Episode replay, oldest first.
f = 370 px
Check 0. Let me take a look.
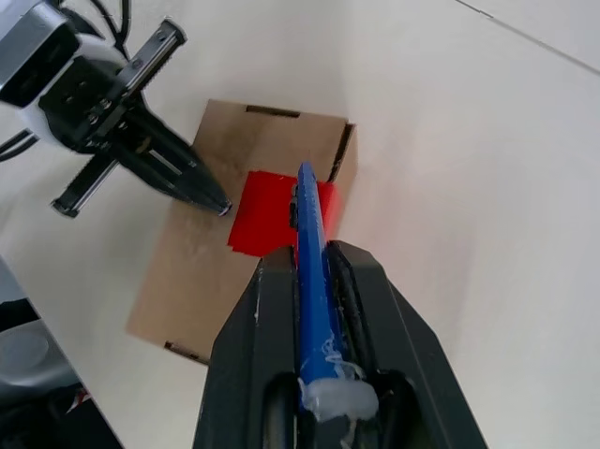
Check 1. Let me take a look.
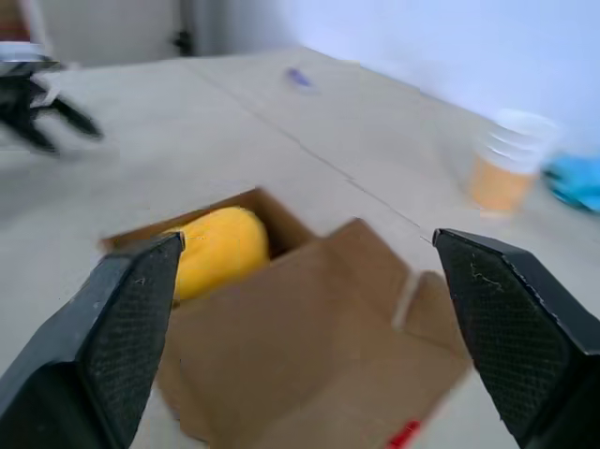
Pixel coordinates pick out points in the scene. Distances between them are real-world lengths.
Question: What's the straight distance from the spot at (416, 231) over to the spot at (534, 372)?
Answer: Roughly 0.349 m

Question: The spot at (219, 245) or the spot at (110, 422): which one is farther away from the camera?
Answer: The spot at (219, 245)

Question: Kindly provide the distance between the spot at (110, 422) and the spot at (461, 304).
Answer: Roughly 0.077 m

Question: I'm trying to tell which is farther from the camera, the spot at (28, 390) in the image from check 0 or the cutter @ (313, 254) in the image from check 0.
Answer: The spot at (28, 390) in the image from check 0

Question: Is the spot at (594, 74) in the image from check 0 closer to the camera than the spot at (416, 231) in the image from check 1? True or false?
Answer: True

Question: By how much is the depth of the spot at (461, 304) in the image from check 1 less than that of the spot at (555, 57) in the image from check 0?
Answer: 0.170 m

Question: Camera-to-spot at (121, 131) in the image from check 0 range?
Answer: Roughly 0.193 m

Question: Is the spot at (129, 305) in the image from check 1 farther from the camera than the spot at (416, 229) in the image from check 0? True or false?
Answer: False

